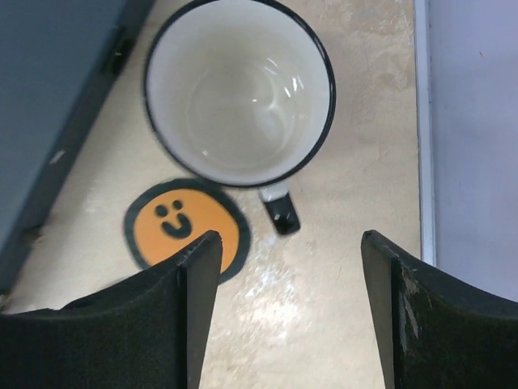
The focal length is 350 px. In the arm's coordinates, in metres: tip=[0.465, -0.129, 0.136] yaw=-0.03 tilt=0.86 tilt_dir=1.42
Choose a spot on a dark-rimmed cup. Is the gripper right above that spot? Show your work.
Dark-rimmed cup: pixel (239, 90)
Where the gripper would land: (283, 227)
Error right in the image ≈ -0.022 m
Error up in the image ≈ 0.082 m
Image right, in the arm's axes = (cos(yaw), sin(yaw)) = (cos(-0.03), sin(-0.03)) = (1.000, -0.030)
Image up, in the arm's axes = (-sin(yaw), cos(yaw)) = (0.030, 1.000)
Move = error right × image right + error up × image up = -0.022 × (1.000, -0.030) + 0.082 × (0.030, 1.000) = (-0.020, 0.083) m
Goal = tip + move = (0.465, -0.129) + (-0.020, 0.083) = (0.445, -0.046) m
Distance to move = √((-0.020)² + 0.083²) = 0.085 m
Lined up (within 0.02 m)? 0.085 ≥ 0.02, so no
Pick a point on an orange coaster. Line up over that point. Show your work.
Orange coaster: pixel (181, 222)
Where the gripper would land: (283, 227)
Error right in the image ≈ -0.066 m
Error up in the image ≈ -0.006 m
Image right, in the arm's axes = (cos(yaw), sin(yaw)) = (cos(-0.03), sin(-0.03)) = (1.000, -0.030)
Image up, in the arm's axes = (-sin(yaw), cos(yaw)) = (0.030, 1.000)
Move = error right × image right + error up × image up = -0.066 × (1.000, -0.030) + (-0.006) × (0.030, 1.000) = (-0.066, -0.004) m
Goal = tip + move = (0.465, -0.129) + (-0.066, -0.004) = (0.399, -0.133) m
Distance to move = √((-0.066)² + (-0.004)²) = 0.066 m
Already lined up (within 0.02 m)? 0.066 ≥ 0.02, so no
